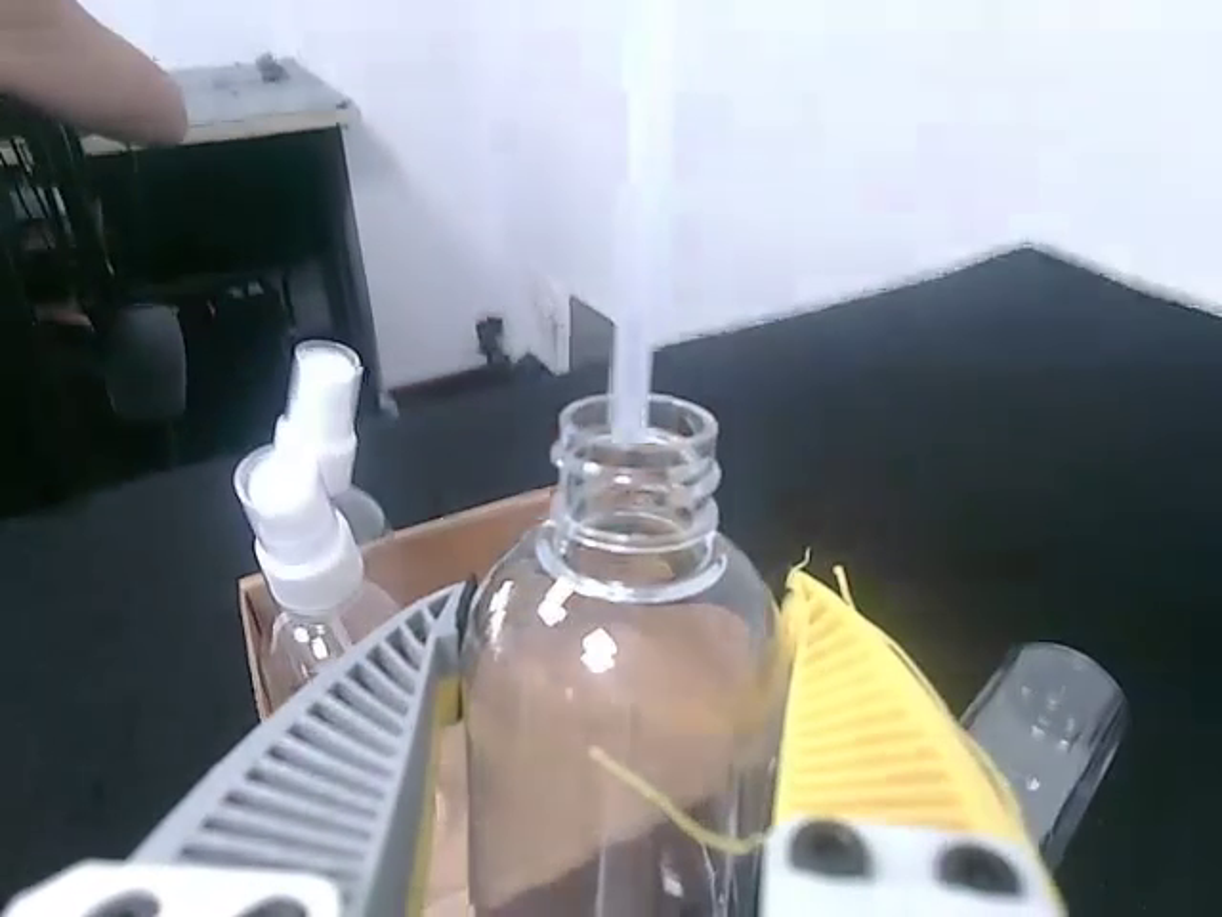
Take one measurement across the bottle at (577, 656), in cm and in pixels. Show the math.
Physical size ≈ 4.3 cm
Edge pixels: (463, 656), (787, 656)
Apparent size = 787 − 463 = 324 px
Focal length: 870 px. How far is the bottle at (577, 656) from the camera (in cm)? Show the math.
Depth = focal length × physical size ÷ apparent size = 870 × 4.3 ÷ 324 = 11.5 cm
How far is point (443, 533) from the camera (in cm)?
34.0
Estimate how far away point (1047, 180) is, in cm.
74.9
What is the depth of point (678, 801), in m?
0.107
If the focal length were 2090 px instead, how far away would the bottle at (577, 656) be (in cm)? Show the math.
Depth = focal length × physical size ÷ apparent size = 2090 × 4.3 ÷ 324 = 27.7 cm
